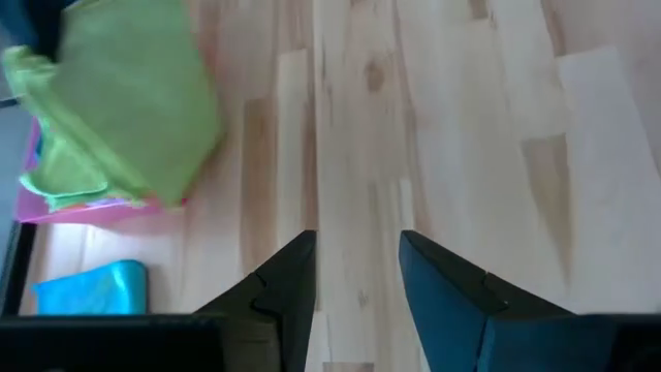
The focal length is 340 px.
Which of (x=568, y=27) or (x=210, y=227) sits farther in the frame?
(x=210, y=227)

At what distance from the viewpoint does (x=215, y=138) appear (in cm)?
36.7

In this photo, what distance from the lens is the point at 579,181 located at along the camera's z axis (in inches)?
10.02

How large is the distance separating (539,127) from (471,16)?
12.9 centimetres

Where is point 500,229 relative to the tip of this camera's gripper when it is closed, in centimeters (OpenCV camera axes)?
(12.3, 1.3, 15.4)

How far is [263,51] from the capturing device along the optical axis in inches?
15.44

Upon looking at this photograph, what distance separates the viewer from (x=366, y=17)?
358mm

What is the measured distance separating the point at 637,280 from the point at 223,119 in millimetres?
398

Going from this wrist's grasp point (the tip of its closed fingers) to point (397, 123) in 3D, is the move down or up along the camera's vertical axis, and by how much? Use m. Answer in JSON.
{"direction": "up", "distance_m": 0.081}

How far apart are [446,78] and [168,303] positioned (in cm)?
35.7

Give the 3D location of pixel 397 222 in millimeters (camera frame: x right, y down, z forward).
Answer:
(56, 29, 292)

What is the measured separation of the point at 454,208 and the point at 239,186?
0.22 meters

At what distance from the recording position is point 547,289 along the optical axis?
244 mm

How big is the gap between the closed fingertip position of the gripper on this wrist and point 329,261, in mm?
199

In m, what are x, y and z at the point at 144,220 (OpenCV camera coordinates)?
(-0.219, 0.036, 0.385)

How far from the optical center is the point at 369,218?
301 mm

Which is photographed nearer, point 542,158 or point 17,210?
point 542,158

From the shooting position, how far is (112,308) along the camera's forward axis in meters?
0.35

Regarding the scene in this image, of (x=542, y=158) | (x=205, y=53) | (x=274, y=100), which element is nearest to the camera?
(x=542, y=158)

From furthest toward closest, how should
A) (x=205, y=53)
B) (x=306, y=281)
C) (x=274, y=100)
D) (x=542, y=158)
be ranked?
(x=205, y=53) > (x=274, y=100) > (x=542, y=158) > (x=306, y=281)

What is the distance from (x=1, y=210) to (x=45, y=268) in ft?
0.40

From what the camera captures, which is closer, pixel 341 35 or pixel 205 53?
pixel 341 35

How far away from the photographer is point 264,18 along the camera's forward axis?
40.5cm

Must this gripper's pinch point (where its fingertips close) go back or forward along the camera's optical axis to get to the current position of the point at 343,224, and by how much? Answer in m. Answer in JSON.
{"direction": "forward", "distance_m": 0.198}

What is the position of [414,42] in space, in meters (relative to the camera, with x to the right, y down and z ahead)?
(0.081, -0.145, 0.331)

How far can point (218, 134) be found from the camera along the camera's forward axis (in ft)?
1.22

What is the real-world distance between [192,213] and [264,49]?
8.14 inches
